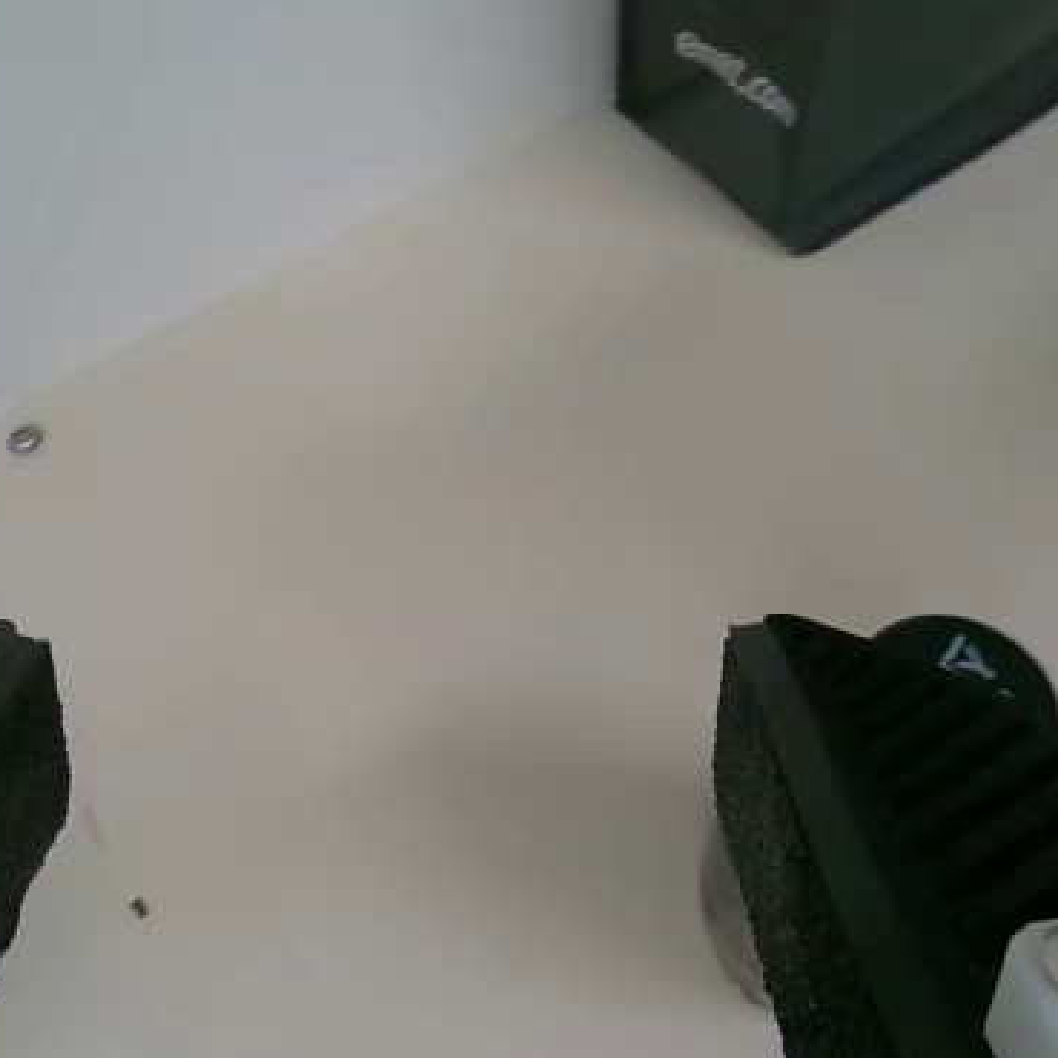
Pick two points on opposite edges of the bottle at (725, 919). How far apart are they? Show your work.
True span: about 4.8 cm
Endpoints: (703, 842), (748, 999)
Span in the image = sqrt((748 - 703)^2 + (999 - 842)^2) = 163 px
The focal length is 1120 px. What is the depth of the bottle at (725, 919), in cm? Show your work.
Depth = focal length * true span / span in the image = 1120 * 4.8 / 163 = 33.0 cm
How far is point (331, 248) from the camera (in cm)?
50.5
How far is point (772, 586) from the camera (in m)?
0.403
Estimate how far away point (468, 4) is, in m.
0.457
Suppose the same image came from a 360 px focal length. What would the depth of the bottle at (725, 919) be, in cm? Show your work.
Depth = focal length * true span / span in the image = 360 * 4.8 / 163 = 10.6 cm
